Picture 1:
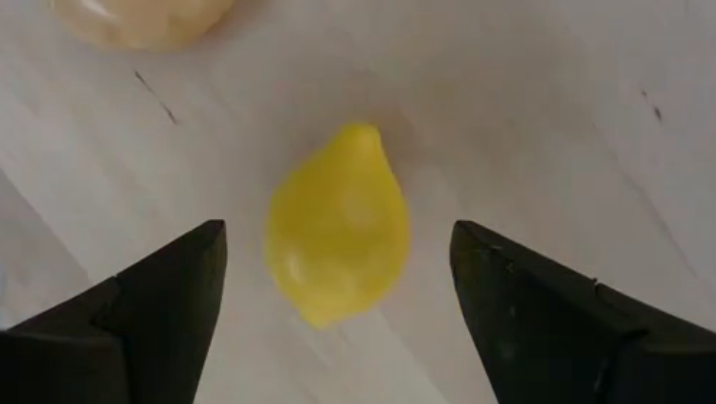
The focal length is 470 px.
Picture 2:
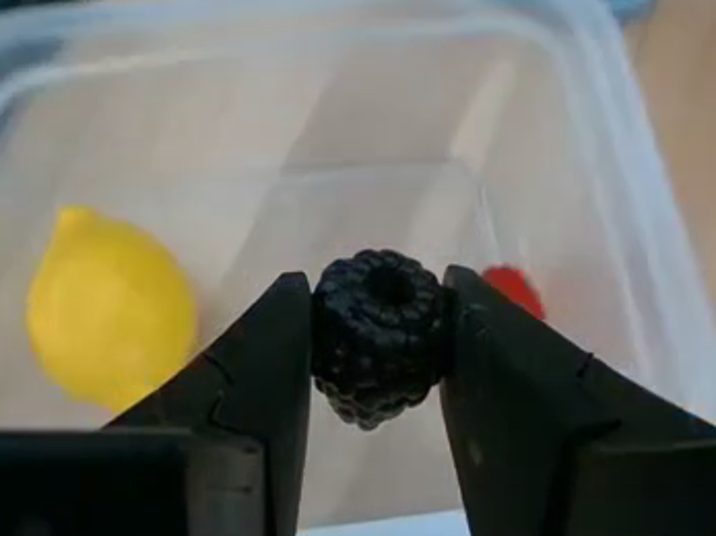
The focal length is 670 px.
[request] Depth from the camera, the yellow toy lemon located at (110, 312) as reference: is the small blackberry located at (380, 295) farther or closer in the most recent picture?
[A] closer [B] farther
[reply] A
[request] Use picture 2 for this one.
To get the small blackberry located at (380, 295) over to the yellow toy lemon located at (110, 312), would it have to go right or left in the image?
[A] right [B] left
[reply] B
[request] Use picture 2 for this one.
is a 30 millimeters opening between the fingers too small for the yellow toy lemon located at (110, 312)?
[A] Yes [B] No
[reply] A
